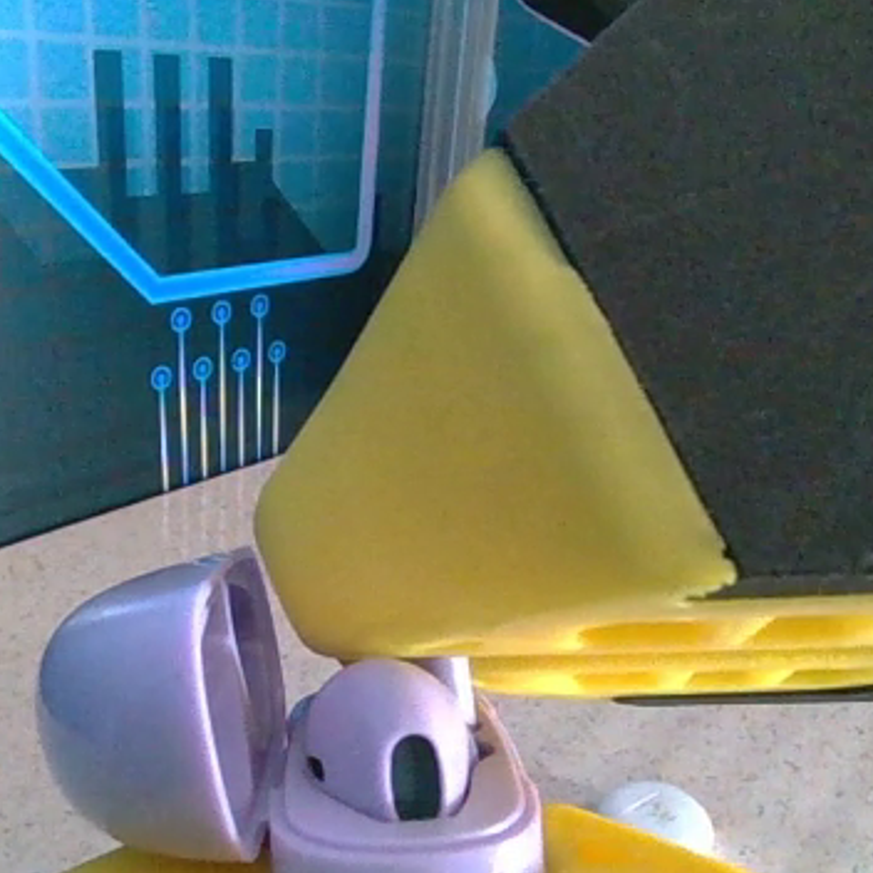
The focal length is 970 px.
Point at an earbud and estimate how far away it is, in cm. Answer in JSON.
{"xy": [390, 747], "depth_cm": 6.7}
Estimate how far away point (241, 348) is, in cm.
72.7
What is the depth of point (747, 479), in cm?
5.8
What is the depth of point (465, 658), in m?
0.079
